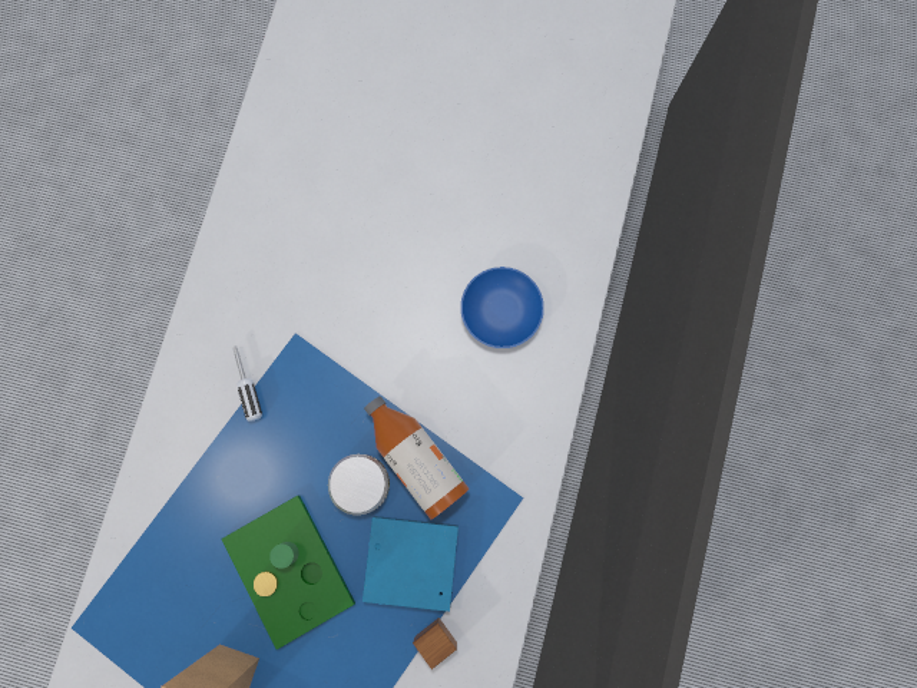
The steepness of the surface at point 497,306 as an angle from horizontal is 0°.
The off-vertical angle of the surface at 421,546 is 90°.
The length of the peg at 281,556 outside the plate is 3.2 cm.
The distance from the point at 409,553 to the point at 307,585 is 15.1 cm.
